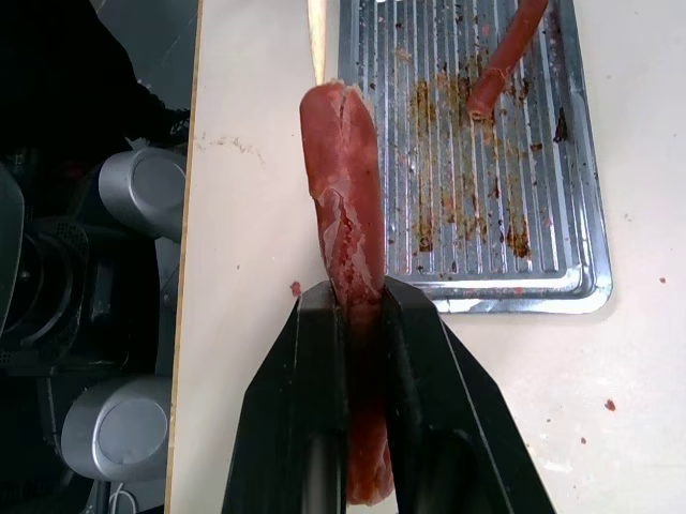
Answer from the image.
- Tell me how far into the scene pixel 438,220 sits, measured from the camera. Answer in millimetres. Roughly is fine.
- ~230 millimeters
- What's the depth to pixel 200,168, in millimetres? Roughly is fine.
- ~274 millimeters
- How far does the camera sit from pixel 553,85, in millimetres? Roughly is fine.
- ~233 millimeters
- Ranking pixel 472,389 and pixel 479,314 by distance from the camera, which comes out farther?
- pixel 479,314
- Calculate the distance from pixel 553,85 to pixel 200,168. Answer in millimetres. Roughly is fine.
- ~215 millimeters
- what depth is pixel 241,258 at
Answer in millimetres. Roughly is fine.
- ~253 millimeters
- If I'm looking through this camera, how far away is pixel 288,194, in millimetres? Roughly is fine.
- ~258 millimeters
